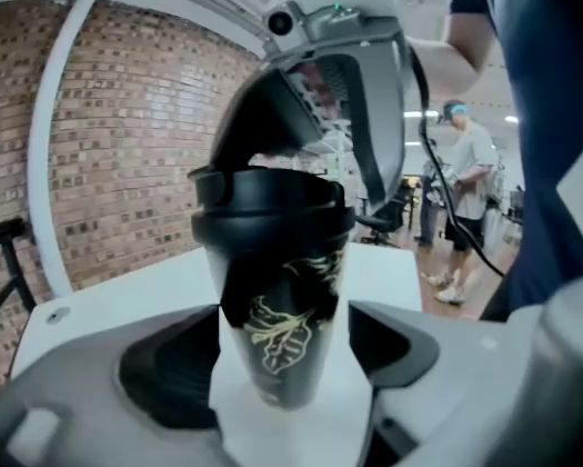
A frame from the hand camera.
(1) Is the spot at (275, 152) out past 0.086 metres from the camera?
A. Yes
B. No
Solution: A.
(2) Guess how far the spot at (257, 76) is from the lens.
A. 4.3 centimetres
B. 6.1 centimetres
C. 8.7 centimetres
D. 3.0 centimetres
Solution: C.
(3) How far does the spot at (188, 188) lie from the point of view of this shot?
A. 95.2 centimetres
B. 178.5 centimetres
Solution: A.
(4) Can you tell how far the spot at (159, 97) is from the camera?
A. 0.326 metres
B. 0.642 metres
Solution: B.
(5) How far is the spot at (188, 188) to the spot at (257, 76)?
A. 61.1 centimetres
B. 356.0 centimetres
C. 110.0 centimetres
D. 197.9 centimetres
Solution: C.
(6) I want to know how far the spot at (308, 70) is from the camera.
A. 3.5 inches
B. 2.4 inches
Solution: A.
